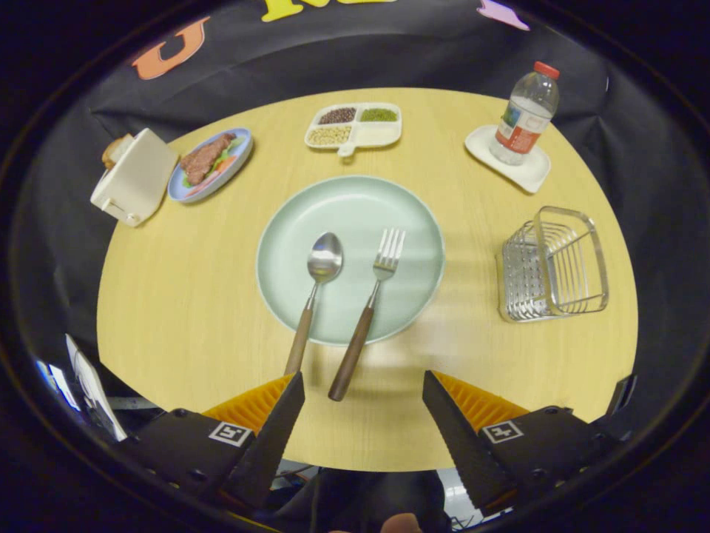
Give me the range from the camera to pixel (484, 309). Give it in millimeters.
=> 221 mm
What depth would a depth sensor at the camera report for pixel (207, 319) in millimeters?
=> 273 mm
More than 200 mm between the camera and pixel (247, 280)?
=> yes
Where along the depth axis is pixel (342, 283), counting from the camera in millimeters?
=> 255 mm
the depth at pixel (433, 182) in millimeters?
=> 286 mm
Tell me the distance from the viewpoint to pixel (304, 183). Give it in millimeters.
=> 318 mm
In this image, is pixel (301, 231) over 100 mm away from the camera?
=> yes
Any idea how far pixel (433, 182) is from pixel (484, 309) in millimeters?
=> 195 mm
